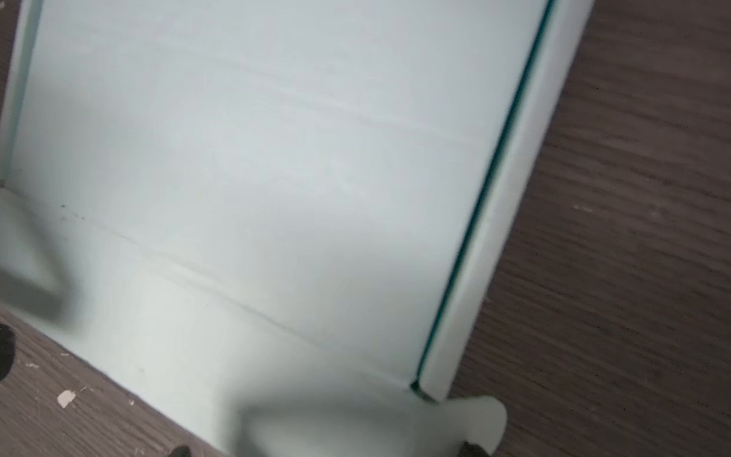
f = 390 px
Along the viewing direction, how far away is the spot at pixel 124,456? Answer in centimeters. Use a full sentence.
Looking through the camera, the spot at pixel 124,456 is about 15.8 centimeters away.

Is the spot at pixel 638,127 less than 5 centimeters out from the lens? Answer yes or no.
No

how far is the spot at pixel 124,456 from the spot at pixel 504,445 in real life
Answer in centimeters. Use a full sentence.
The direct distance between the spot at pixel 504,445 and the spot at pixel 124,456 works out to 15.3 centimeters.

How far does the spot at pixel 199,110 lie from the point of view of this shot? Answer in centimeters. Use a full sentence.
Measured from the camera, the spot at pixel 199,110 is 9.5 centimeters away.

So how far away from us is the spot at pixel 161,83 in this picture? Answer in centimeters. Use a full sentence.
The spot at pixel 161,83 lies at roughly 9.9 centimeters from the camera.

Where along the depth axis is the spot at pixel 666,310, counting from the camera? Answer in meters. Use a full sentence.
The spot at pixel 666,310 is at a depth of 0.110 meters.

